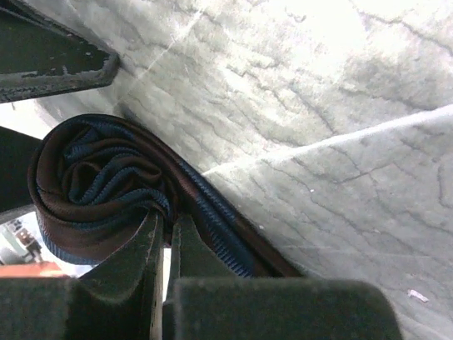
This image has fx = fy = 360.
**Setting something down next to the flat strip at pixel [226, 231] but not between the flat strip at pixel [226, 231] and the roll at pixel [93, 185], which side of the flat strip at pixel [226, 231] should it go, left or right?**
Right

**Which way would a fan aimed from the roll at pixel [93, 185] at the flat strip at pixel [226, 231] push the air, left or right as seen by the camera?**
Right

